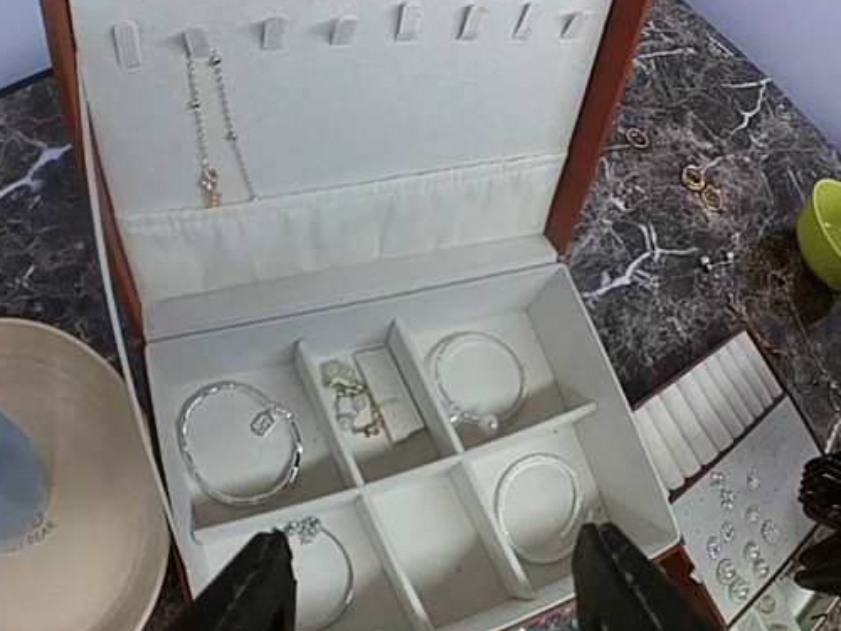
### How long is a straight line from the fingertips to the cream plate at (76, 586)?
Approx. 24.4 centimetres

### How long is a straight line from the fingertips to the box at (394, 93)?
Approx. 18.1 centimetres

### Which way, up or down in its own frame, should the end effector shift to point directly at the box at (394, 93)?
Up

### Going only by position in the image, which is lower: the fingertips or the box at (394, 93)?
The fingertips

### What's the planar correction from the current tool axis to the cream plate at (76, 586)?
Left: 17.6 centimetres, down: 15.4 centimetres

